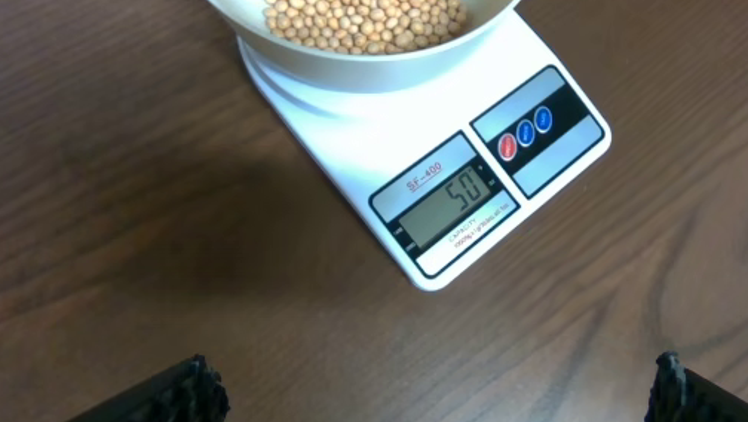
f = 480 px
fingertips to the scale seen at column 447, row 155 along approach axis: 19 centimeters
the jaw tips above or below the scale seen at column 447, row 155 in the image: below
